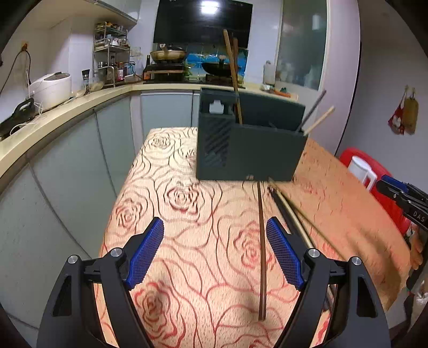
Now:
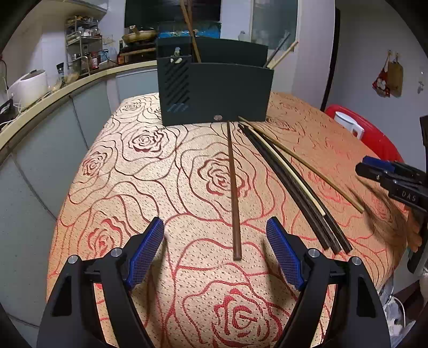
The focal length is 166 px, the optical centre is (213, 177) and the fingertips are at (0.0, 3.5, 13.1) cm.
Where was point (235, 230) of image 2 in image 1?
[261, 295]
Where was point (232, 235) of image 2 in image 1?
[259, 301]
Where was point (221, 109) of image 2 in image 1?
[254, 168]
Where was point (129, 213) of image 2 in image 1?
[175, 280]
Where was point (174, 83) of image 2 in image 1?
[215, 141]
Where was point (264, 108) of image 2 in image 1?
[292, 170]
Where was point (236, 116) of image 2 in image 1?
[266, 176]
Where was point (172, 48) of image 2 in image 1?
[214, 99]
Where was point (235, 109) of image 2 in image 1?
[267, 169]
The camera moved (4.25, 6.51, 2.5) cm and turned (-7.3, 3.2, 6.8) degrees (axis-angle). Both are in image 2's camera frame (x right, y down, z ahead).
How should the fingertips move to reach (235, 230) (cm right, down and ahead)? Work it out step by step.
Same point in image 1: (261, 295)
Lens distortion: too large to triangulate
Depth ≈ 13.6 cm
Right of the camera ≈ 1.8 cm
Down from the camera ≈ 4.5 cm
From the fingertips = (right, down, depth) − fingertips = (1.8, 4.5, 13.6) − (0.0, 3.5, 13.1) = (1.8, 1.0, 0.5) cm
Is that point where the fingertips would close? maybe
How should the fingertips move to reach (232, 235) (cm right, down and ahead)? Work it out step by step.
Same point in image 1: (259, 301)
Lens distortion: too large to triangulate
Depth ≈ 13.7 cm
Right of the camera ≈ 1.6 cm
Down from the camera ≈ 5.0 cm
From the fingertips = (right, down, depth) − fingertips = (1.6, 5.0, 13.7) − (0.0, 3.5, 13.1) = (1.6, 1.5, 0.6) cm
Is that point where the fingertips would close? maybe
